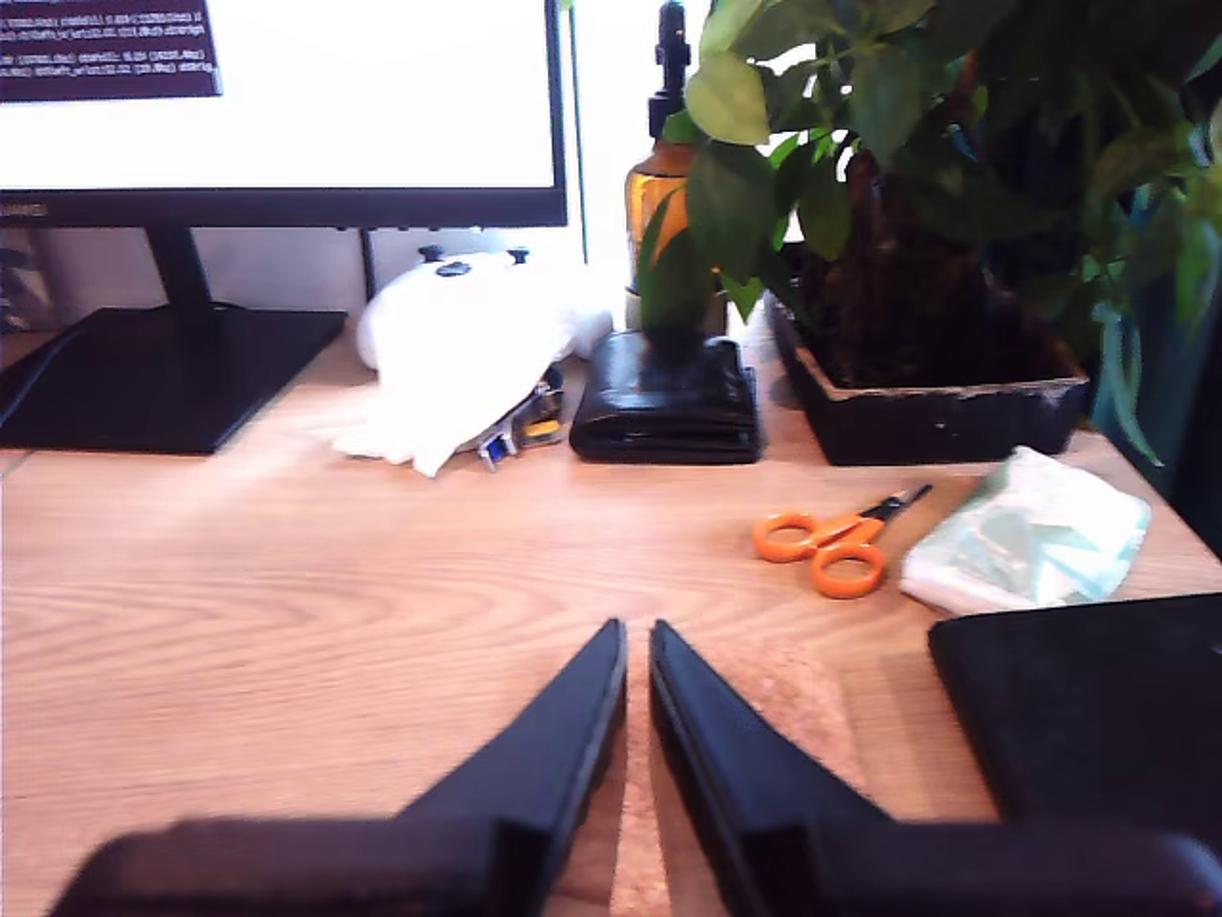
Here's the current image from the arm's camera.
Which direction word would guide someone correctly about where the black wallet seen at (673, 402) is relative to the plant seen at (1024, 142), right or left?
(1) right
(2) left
(2)
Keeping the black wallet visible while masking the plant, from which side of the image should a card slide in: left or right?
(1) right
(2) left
(1)
